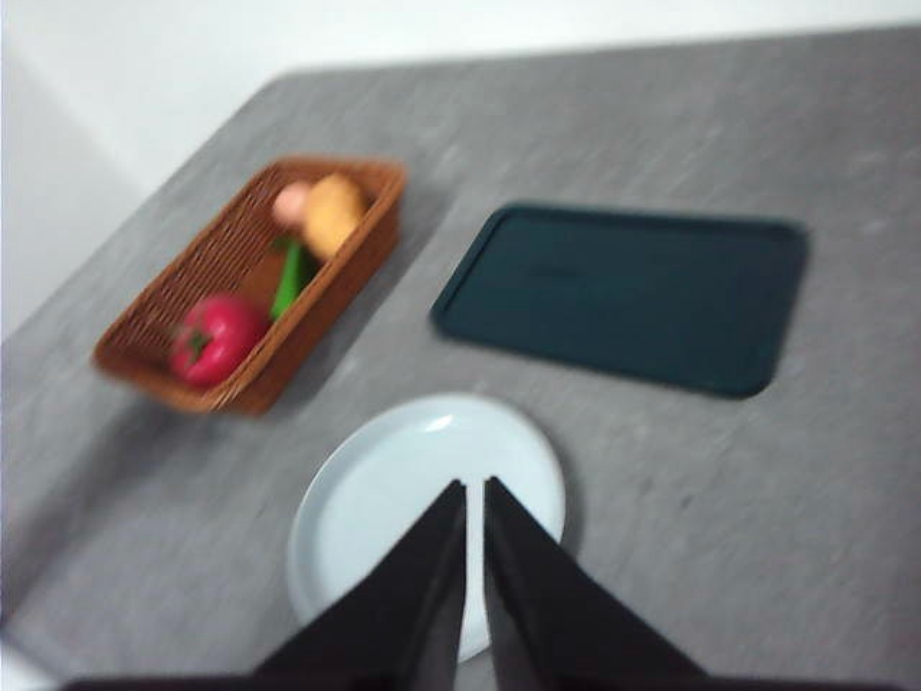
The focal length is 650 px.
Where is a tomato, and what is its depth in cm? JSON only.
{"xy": [219, 331], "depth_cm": 52.1}
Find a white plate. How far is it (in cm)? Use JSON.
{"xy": [379, 481], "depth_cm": 45.7}
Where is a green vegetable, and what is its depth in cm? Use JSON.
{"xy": [302, 267], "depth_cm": 59.9}
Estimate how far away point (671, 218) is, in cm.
52.4
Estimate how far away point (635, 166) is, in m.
0.59
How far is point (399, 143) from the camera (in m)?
0.75
